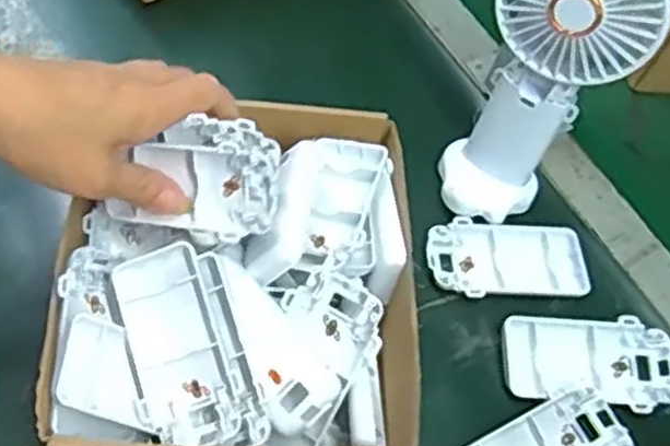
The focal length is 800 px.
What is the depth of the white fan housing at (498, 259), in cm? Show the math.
Endpoints: (425, 260), (585, 260)
Real size ≈ 10.0 cm
Size in the image = 585 - 425 = 160 px
Depth = focal length × real size / size in the image = 800 × 10.0 / 160 = 50.0 cm
